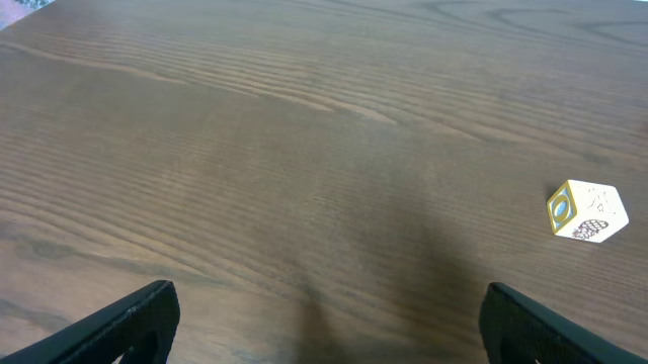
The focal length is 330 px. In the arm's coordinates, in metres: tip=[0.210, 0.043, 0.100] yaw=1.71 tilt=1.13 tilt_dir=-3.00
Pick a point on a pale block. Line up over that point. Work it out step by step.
Pale block: pixel (588, 216)
Where the gripper would land: below the image
Offset right in the image ≈ 0.169 m
Offset up in the image ≈ 0.081 m
Image right, in the arm's axes = (cos(yaw), sin(yaw)) = (cos(1.71), sin(1.71)) = (-0.139, 0.990)
Image up, in the arm's axes = (-sin(yaw), cos(yaw)) = (-0.990, -0.139)
Move = offset right · image right + offset up · image up = 0.169 · (-0.139, 0.990) + 0.081 · (-0.990, -0.139) = (-0.104, 0.156) m
Target = tip + move = (0.210, 0.043) + (-0.104, 0.156) = (0.106, 0.199) m
Distance to move = √((-0.104)² + 0.156²) = 0.187 m
Lined up before the move (within 0.02 m)? 0.187 ≥ 0.02, so no
